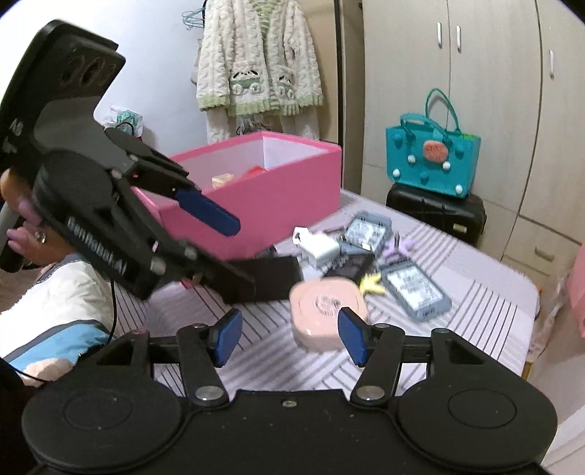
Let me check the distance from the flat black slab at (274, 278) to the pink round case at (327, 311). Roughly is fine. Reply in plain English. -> Estimated: 0.08 meters.
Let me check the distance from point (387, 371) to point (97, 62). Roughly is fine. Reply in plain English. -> Estimated: 0.20 meters.
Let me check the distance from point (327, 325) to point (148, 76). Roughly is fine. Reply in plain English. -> Estimated: 1.62 meters.
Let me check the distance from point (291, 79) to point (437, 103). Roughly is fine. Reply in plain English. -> Estimated: 0.64 meters.
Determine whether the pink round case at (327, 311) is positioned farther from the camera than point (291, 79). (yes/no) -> No
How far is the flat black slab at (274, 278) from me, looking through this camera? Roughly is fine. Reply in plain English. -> It's 0.30 meters away.
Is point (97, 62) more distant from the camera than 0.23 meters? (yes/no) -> No
